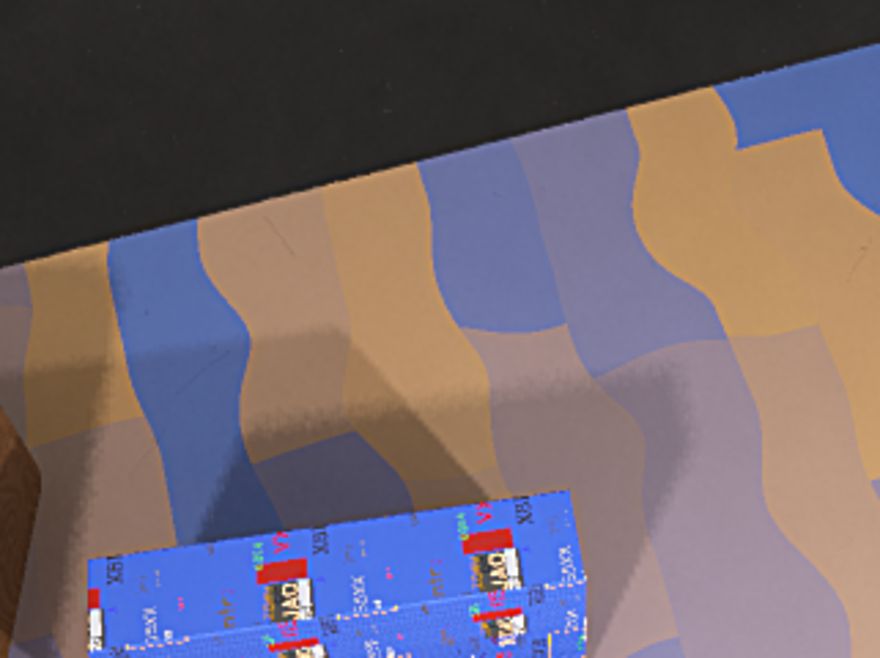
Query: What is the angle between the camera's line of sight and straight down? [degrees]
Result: 32 deg
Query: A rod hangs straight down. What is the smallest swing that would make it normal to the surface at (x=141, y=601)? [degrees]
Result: 0 deg
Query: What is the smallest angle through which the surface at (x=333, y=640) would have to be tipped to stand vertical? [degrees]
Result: 0 deg
